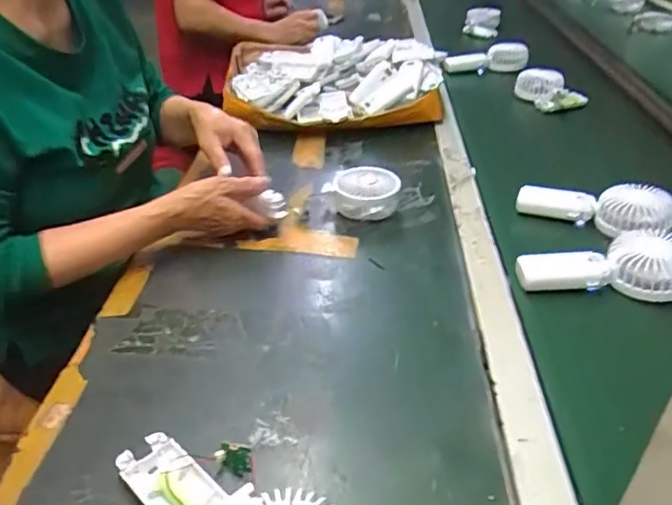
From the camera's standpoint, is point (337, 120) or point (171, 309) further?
point (337, 120)

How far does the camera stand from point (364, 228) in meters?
0.74

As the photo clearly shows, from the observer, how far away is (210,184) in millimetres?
658

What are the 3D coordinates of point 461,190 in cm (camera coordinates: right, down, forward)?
(17.7, -8.8, 78.8)

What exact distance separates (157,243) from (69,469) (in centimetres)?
29.9

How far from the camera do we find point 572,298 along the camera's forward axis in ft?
2.04

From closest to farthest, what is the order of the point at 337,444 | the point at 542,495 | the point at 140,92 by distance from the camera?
the point at 542,495 → the point at 337,444 → the point at 140,92

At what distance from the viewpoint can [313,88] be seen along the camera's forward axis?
0.96 m

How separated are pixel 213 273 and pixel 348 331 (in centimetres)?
18.6

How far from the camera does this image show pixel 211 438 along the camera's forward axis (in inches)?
18.57

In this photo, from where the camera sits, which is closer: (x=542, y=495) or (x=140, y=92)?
(x=542, y=495)

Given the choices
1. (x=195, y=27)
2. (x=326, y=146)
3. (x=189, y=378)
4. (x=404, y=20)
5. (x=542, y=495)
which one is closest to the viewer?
(x=542, y=495)

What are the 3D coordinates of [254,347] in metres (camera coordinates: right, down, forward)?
(-0.080, 0.094, 0.553)

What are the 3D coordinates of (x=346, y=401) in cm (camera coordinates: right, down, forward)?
(0.9, 13.1, 49.4)

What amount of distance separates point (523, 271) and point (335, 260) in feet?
0.71

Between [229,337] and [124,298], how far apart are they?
0.426 feet

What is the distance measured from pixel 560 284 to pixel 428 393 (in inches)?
8.54

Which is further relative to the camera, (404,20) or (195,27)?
(404,20)

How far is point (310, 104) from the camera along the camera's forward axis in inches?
37.75

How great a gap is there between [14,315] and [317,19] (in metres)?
0.96

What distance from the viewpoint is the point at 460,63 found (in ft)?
3.90

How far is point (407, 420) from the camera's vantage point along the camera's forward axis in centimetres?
47.1

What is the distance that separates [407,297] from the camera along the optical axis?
608mm
